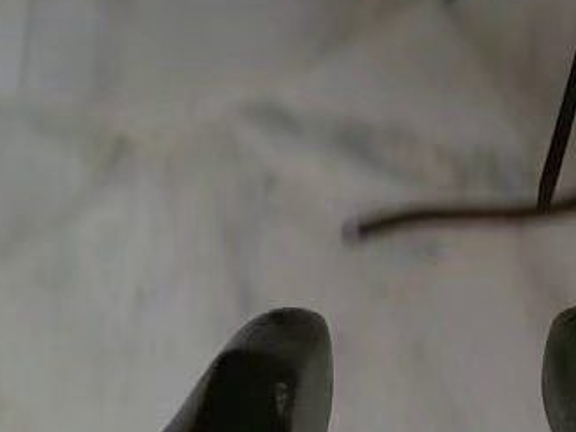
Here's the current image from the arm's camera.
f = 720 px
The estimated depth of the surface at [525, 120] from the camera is 90.1 cm.
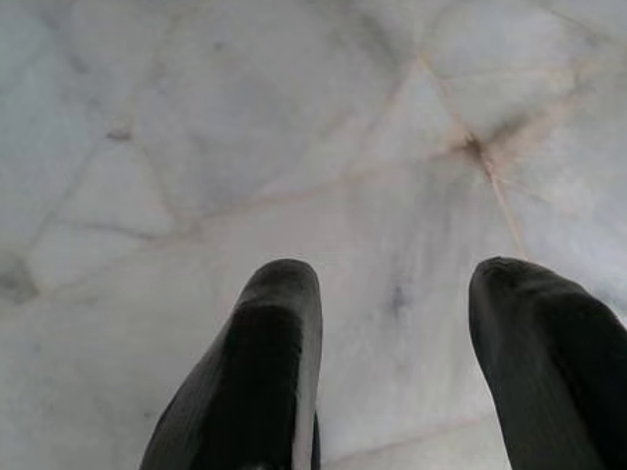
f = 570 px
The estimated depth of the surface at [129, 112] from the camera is 78.2 cm.
